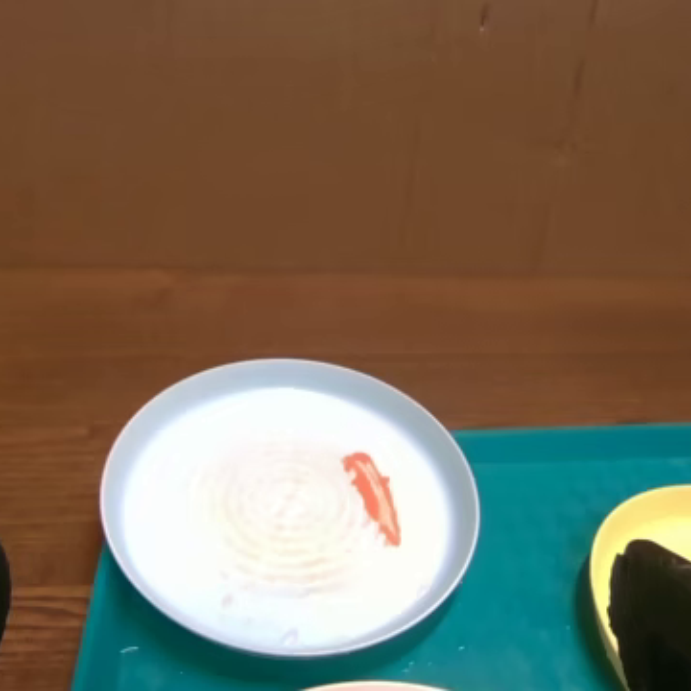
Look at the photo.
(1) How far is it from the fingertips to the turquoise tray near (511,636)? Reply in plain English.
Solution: Straight-line range from the fingertips to the turquoise tray near (511,636): 0.220 metres.
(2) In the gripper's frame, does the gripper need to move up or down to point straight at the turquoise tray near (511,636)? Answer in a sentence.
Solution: To aim directly at the turquoise tray near (511,636), the end effector must shift, in its own frame, down.
